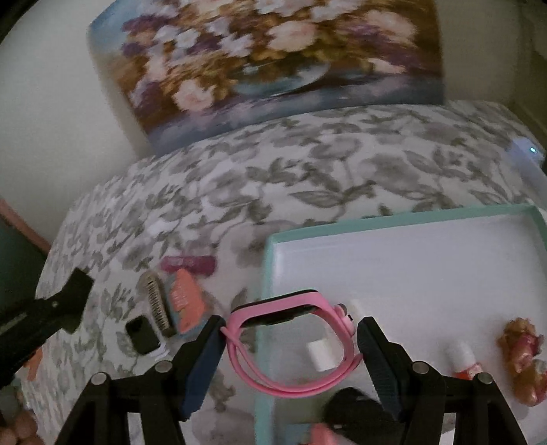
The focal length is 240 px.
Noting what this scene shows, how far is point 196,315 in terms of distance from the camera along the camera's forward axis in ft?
0.688

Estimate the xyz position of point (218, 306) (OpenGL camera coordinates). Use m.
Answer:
(-0.055, -0.082, -0.225)

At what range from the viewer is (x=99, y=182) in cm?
60.8

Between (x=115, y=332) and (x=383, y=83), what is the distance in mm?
552

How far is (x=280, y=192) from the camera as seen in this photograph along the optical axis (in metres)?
0.288

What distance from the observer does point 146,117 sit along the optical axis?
1.396ft

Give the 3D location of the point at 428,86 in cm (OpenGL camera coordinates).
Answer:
(25.3, 24.5, -30.0)

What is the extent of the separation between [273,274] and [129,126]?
1.842 feet

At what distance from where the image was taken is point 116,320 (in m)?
0.262

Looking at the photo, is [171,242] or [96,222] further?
[96,222]

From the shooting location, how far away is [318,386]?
3.66 inches

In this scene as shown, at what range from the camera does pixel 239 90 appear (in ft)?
1.240

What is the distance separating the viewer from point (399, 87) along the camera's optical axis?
0.319 metres

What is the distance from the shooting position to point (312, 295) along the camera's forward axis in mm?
107

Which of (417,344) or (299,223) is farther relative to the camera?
(299,223)

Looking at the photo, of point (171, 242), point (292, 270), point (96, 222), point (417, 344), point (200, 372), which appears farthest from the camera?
point (96, 222)

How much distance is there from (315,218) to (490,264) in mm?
187

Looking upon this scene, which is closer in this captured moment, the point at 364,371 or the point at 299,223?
the point at 364,371

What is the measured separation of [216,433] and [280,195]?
26.4 centimetres

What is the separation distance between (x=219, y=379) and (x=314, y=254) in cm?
14.7

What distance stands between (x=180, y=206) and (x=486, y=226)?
1.285ft

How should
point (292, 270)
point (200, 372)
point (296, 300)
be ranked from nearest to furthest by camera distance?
1. point (200, 372)
2. point (296, 300)
3. point (292, 270)

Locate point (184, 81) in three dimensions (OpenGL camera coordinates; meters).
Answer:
(-0.166, 0.266, -0.368)
